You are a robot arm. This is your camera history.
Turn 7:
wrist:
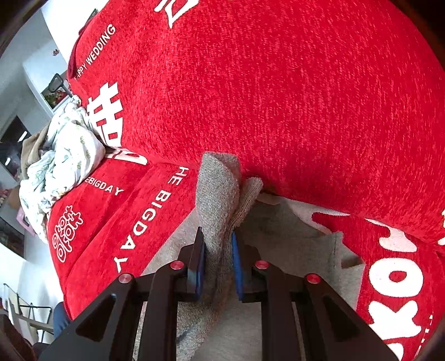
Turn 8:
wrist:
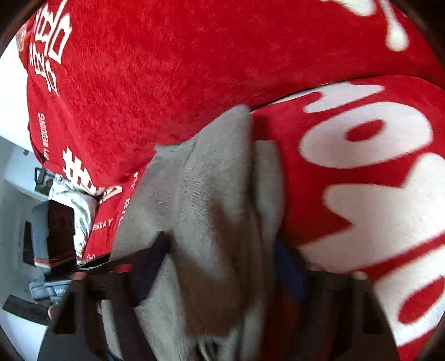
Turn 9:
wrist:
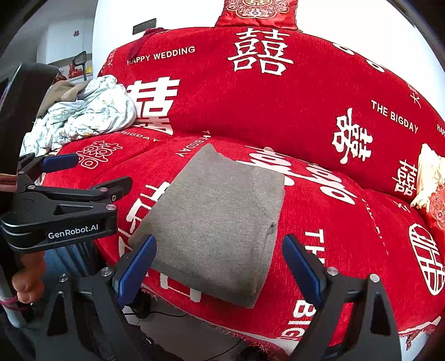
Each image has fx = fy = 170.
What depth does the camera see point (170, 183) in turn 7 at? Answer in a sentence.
The camera sees point (170, 183) in turn 7 at a depth of 14.5 inches.

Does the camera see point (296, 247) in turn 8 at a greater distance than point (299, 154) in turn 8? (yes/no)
no

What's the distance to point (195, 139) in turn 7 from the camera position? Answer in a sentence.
The camera sees point (195, 139) in turn 7 at a depth of 9.3 inches.

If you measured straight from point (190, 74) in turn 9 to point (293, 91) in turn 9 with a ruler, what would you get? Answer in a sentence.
The distance from point (190, 74) in turn 9 to point (293, 91) in turn 9 is 17.3 inches.

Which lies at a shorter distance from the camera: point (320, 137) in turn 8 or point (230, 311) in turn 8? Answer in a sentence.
Of point (320, 137) in turn 8 and point (230, 311) in turn 8, the one in front from the camera's view is point (230, 311) in turn 8.

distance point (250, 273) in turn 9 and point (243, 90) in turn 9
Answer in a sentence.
The Euclidean distance from point (250, 273) in turn 9 to point (243, 90) in turn 9 measures 23.2 inches.

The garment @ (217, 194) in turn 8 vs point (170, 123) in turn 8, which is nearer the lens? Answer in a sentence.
Of the garment @ (217, 194) in turn 8 and point (170, 123) in turn 8, the shallower in depth is the garment @ (217, 194) in turn 8.

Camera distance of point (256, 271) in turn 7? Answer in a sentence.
The distance between the lens and point (256, 271) in turn 7 is 2.8 inches.

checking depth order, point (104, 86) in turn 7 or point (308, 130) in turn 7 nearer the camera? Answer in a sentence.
Of point (104, 86) in turn 7 and point (308, 130) in turn 7, the lower depth value goes to point (308, 130) in turn 7.

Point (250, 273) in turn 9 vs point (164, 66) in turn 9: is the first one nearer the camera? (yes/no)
yes

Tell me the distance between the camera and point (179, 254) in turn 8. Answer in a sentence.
The distance between the lens and point (179, 254) in turn 8 is 4.3 inches.

